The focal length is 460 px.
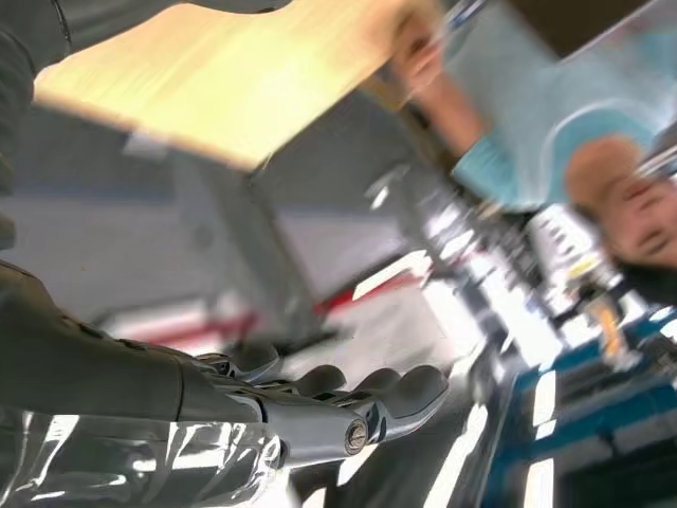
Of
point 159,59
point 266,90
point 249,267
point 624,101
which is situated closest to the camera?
point 159,59

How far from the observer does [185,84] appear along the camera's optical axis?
0.49m

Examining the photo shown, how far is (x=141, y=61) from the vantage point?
434mm

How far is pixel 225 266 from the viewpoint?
61.40 inches

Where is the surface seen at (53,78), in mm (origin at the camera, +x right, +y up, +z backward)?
(-256, 157, -399)

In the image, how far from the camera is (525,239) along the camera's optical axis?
2106 millimetres

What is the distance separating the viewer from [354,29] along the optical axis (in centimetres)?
55.6

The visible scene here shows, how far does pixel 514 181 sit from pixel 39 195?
1769 millimetres

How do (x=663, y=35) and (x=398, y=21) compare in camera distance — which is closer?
(x=398, y=21)

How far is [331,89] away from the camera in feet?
2.16

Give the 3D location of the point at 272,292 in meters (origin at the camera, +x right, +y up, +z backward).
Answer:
(-0.220, -0.128, -1.503)

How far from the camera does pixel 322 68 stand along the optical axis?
0.60 m

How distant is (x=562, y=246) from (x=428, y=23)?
5.472 ft

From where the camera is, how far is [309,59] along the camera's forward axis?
1.854ft

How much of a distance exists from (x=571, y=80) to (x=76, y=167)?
5.634 feet

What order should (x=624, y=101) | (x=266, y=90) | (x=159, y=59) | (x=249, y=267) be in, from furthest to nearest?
1. (x=249, y=267)
2. (x=624, y=101)
3. (x=266, y=90)
4. (x=159, y=59)

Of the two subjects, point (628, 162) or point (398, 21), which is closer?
point (398, 21)

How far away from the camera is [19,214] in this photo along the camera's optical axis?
180.8 cm

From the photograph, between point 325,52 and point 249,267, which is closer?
point 325,52

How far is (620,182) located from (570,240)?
1256 millimetres

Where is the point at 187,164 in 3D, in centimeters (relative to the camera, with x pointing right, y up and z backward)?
(-55.5, 32.8, -165.9)

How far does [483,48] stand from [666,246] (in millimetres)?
503

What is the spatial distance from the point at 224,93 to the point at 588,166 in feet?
2.22
